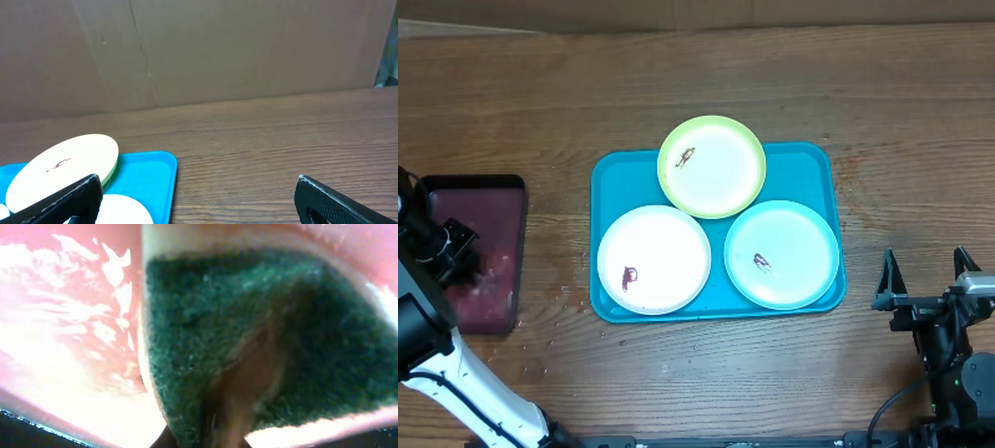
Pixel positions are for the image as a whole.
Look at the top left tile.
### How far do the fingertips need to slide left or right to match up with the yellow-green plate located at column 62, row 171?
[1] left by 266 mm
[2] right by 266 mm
[1] left by 266 mm

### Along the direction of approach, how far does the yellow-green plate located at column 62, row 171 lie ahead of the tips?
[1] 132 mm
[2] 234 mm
[2] 234 mm

